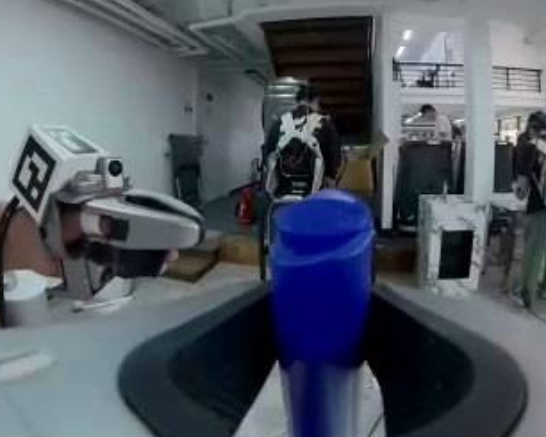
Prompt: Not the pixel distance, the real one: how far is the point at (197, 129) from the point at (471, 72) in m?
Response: 3.8

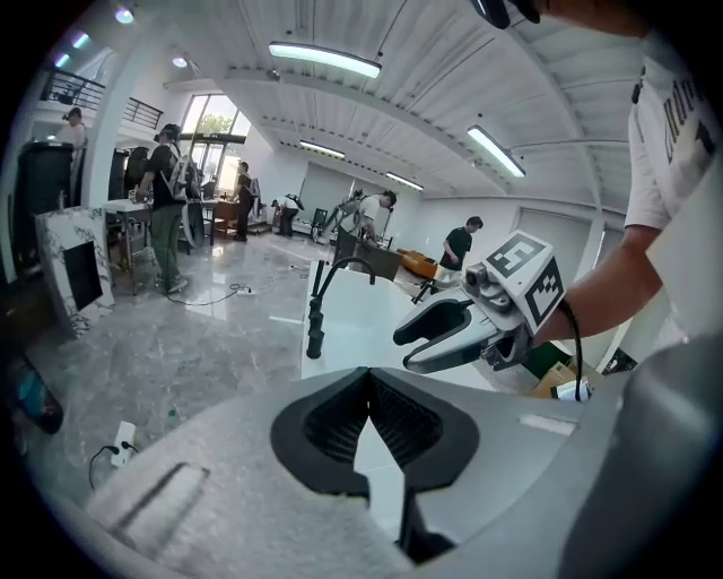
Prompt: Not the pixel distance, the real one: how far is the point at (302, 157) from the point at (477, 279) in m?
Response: 5.9

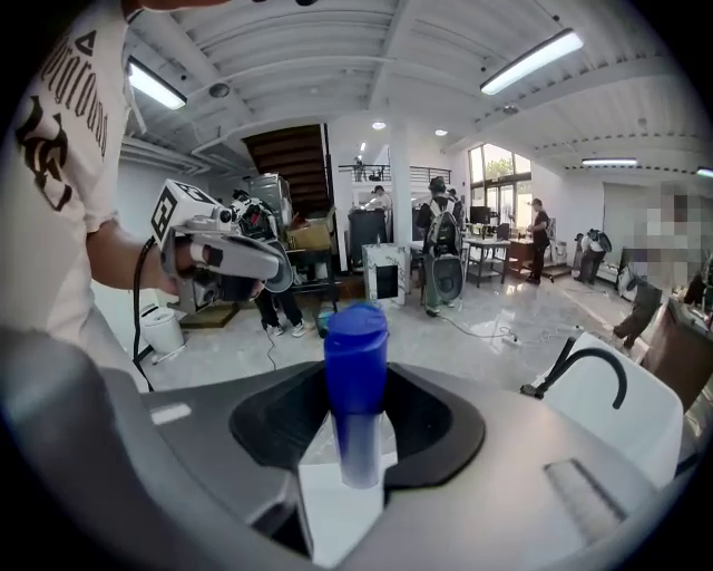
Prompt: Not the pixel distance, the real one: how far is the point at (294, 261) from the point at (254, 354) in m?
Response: 1.1

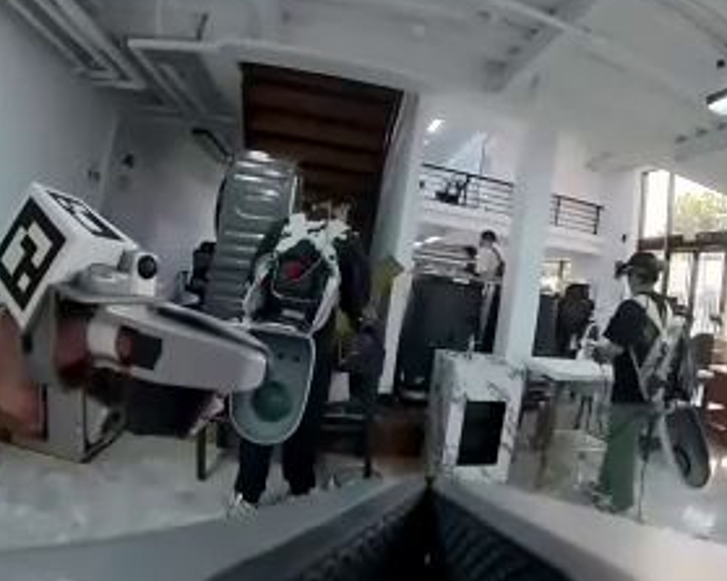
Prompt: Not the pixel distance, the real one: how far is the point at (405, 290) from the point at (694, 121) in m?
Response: 2.9

